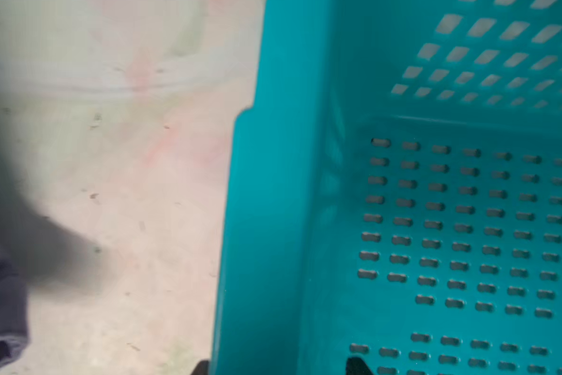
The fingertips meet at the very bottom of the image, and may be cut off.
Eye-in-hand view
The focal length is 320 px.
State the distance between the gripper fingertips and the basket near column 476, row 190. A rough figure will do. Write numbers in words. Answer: one hundred twenty-three millimetres
